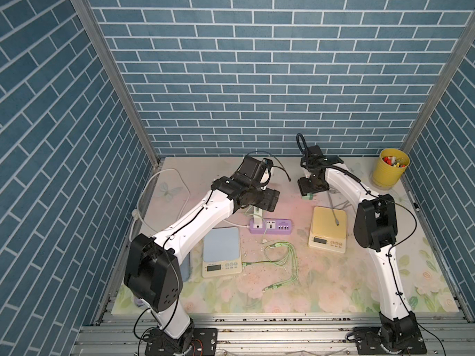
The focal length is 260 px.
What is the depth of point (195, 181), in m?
1.143
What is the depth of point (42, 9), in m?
0.638
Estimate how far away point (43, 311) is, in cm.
64.5
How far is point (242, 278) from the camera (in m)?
0.877
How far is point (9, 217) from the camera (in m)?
0.559
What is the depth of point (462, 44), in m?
0.843
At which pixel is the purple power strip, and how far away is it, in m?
(270, 226), 0.973 m
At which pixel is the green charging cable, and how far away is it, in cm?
(290, 249), 93.2 cm
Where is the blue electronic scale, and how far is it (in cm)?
(220, 258), 89.5 cm
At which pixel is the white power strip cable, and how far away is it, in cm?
(134, 211), 105.9 cm
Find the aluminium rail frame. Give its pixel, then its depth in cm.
(253, 350), 74.3 cm
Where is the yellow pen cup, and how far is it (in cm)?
(391, 165), 101.2 cm
